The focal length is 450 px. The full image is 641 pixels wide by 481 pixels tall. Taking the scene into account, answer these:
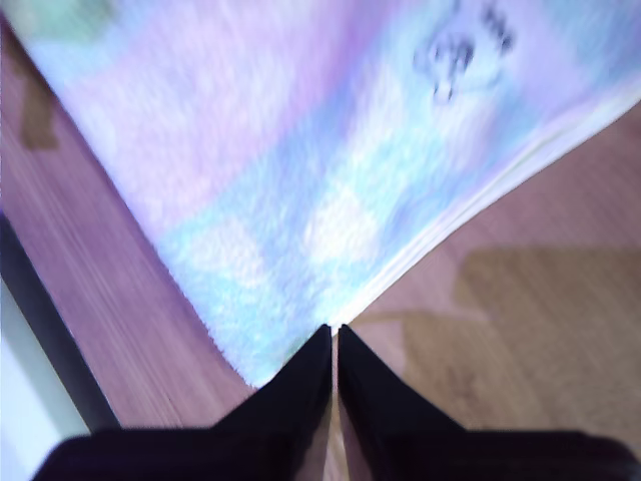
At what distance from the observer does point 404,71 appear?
0.631ft

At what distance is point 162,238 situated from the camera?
21.6cm

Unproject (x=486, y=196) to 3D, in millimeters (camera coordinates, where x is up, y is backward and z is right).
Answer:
(20, -196, 69)

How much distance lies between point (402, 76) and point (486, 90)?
3.6cm

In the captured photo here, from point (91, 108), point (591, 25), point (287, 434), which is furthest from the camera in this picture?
point (91, 108)

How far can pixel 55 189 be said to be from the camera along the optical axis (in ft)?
0.73

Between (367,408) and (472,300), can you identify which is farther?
(472,300)

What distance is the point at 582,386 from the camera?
0.19 m

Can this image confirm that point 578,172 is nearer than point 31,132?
Yes

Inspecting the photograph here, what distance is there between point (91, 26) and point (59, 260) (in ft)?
0.37

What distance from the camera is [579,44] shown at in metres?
0.19

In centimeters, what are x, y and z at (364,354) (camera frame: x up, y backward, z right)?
(-2.7, -10.9, 0.9)

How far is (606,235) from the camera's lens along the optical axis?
7.53 inches

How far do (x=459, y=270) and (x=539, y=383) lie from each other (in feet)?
0.19

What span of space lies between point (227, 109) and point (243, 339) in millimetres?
105

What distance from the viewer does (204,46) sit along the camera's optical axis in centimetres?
20.9

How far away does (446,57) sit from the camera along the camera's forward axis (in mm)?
191

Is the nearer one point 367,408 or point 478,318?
point 367,408

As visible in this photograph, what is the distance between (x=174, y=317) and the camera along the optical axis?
0.22 metres

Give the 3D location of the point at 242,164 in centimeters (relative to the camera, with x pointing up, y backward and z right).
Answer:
(3.6, -20.9, -3.9)

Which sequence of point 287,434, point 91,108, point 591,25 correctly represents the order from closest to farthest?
point 287,434, point 591,25, point 91,108

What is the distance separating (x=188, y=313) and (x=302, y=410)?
14.6cm

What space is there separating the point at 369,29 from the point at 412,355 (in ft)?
0.47
